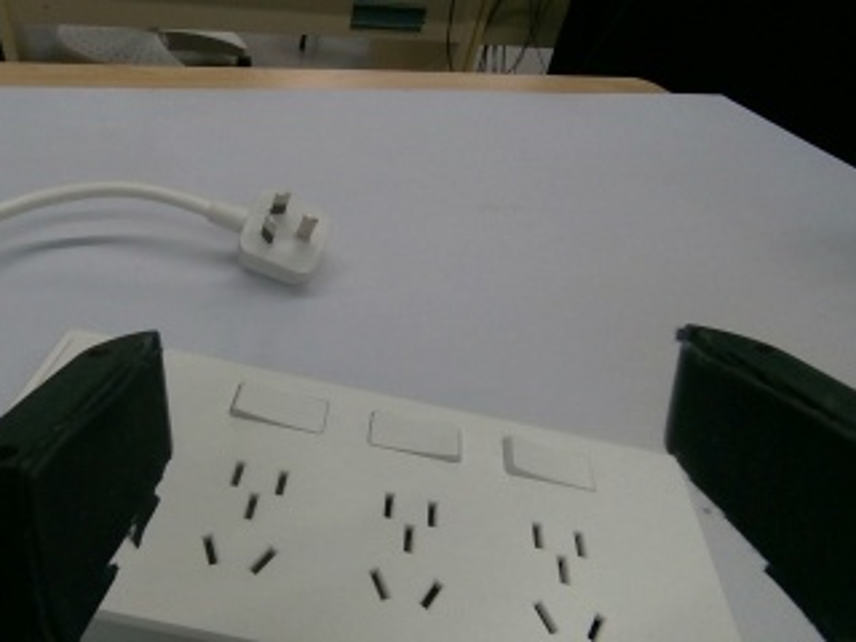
From the lens, the plug at (287, 226) is about 261mm away.
From the image, the width of the plug at (287, 226) is estimated at 35mm.
